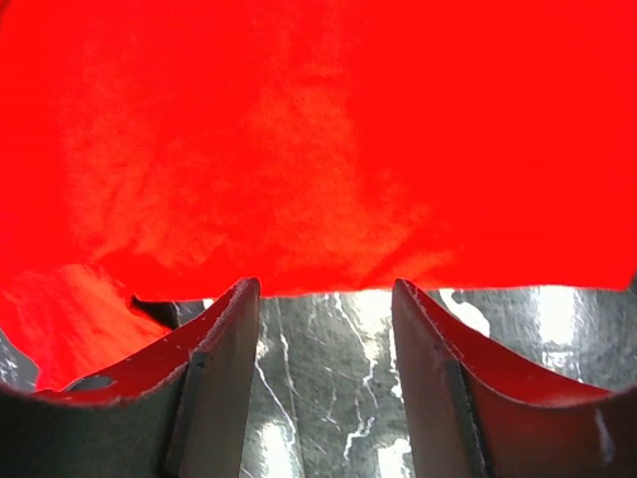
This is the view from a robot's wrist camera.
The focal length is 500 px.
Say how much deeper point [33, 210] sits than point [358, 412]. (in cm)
6.3

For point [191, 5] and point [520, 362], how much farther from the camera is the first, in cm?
19.8

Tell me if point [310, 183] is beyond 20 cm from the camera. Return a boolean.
true

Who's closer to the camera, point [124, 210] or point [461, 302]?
point [461, 302]

